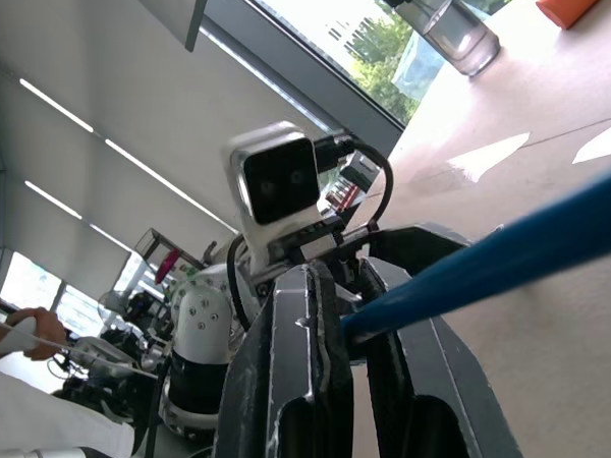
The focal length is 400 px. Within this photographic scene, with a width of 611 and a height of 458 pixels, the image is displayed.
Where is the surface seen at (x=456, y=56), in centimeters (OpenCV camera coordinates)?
(22.1, -25.2, 58.9)

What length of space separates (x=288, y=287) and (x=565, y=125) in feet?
1.162

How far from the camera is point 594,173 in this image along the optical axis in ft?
0.920

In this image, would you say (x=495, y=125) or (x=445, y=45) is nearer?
(x=495, y=125)

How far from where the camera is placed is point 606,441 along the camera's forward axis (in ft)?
0.601

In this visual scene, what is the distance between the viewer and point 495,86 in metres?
0.519

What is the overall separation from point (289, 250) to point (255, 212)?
0.088ft

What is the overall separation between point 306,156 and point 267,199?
3.0cm

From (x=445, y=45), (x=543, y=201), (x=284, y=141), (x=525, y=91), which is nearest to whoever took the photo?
(x=284, y=141)

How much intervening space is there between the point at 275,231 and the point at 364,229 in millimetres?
50

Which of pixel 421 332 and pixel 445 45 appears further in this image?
pixel 445 45

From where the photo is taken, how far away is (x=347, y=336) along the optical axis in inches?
2.97

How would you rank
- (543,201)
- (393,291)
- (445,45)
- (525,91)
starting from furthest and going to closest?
(445,45) → (525,91) → (543,201) → (393,291)

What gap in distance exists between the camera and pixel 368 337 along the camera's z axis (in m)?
0.072

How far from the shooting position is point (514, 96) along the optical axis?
455mm

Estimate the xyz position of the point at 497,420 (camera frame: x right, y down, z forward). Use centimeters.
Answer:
(2.8, 2.8, 5.8)

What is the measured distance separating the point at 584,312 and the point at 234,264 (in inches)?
8.34

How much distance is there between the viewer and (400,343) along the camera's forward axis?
0.218ft

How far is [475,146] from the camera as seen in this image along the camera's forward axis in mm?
462

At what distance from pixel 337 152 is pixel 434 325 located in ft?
0.554

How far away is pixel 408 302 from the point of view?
0.200 ft

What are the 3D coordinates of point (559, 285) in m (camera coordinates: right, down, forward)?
(0.157, 0.035, 0.248)
